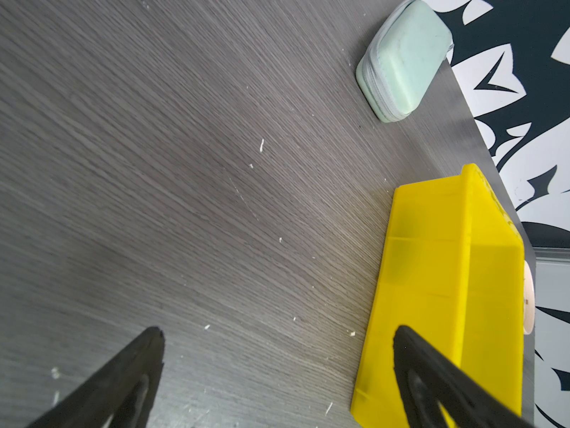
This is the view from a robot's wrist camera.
> I'm wondering how far the spot at (289, 130) is from the table seen at (110, 148). Give it in cm.
about 12.5 centimeters
> does the spot at (289, 130) sit closer to the lens than the table seen at (110, 148) does
Reply YES or NO.
NO
> Could you work out the distance between the spot at (127, 56) and the spot at (335, 213), in cm?
about 18.1 centimeters
> Along the viewing direction, how far away is the spot at (335, 213), in cm?
about 21.9 centimeters
> How far does the camera sit from the spot at (356, 199), in cm?
about 24.1 centimeters
